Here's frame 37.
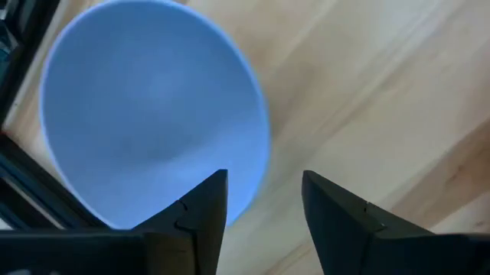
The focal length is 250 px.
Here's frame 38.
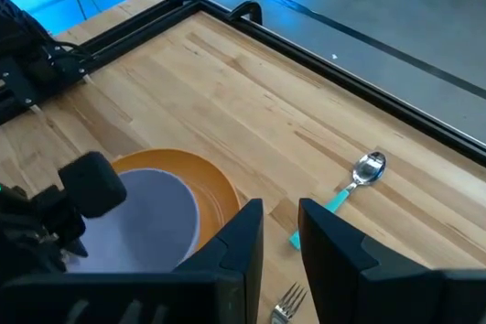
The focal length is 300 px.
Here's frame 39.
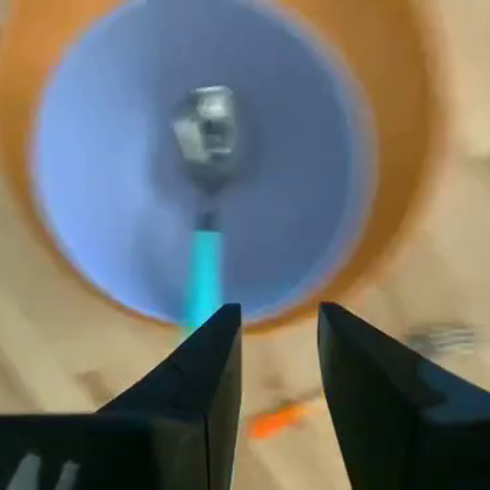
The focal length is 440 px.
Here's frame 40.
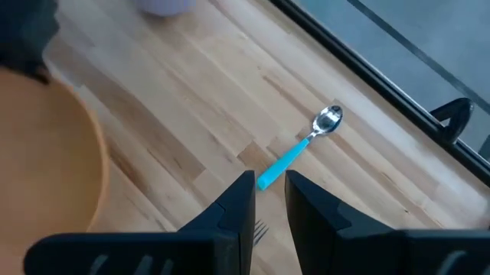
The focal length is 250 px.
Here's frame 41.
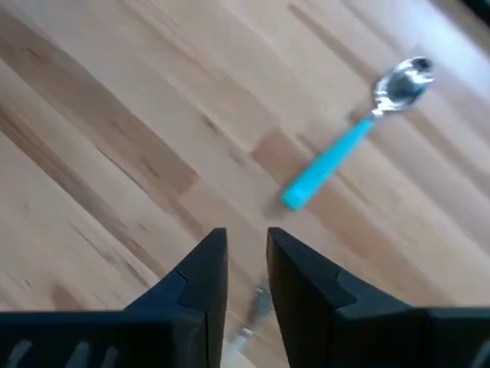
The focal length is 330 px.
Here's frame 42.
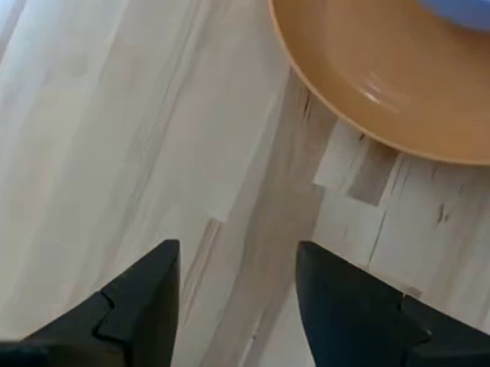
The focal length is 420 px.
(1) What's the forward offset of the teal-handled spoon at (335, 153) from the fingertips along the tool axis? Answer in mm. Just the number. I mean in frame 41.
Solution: 203
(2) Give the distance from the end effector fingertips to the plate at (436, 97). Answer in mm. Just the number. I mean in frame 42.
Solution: 217
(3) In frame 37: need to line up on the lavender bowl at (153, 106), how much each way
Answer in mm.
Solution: 86 left, 11 up
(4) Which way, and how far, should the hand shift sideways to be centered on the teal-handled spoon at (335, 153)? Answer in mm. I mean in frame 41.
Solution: 98 right
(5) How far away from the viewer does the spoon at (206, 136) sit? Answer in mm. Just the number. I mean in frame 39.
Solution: 246
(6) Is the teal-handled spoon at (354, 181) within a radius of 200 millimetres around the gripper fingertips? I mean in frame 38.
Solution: no
